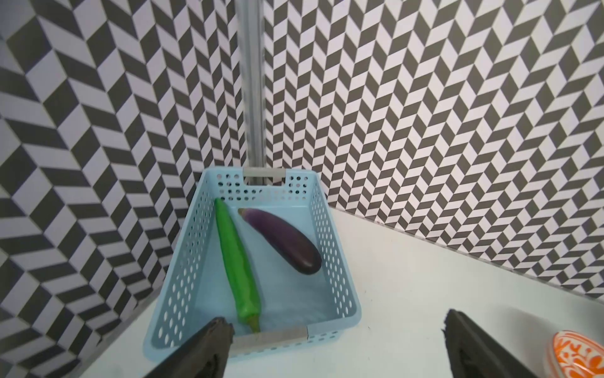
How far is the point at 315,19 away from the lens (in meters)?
0.322

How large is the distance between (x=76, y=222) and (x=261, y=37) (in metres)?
0.352

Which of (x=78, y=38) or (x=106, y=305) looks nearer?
(x=78, y=38)

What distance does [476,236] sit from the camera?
0.433 meters

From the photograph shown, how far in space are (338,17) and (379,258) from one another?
384 mm

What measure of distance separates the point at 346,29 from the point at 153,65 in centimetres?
26.4

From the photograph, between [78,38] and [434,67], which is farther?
[434,67]

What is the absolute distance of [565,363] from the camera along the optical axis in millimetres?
268

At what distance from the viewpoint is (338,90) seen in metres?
0.370

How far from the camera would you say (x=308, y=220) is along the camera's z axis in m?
0.448

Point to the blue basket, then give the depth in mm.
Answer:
(329, 229), 345 mm

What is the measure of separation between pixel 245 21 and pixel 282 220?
32.3 centimetres

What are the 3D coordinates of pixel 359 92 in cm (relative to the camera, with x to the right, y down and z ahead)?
(7.2, -17.3, 36.0)

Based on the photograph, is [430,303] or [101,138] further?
[430,303]

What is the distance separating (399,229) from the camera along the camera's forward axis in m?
0.486

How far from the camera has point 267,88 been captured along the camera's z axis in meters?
0.405

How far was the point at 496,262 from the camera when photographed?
44.9 centimetres

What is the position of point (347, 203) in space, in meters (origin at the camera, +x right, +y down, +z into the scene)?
(0.071, 0.007, 0.495)
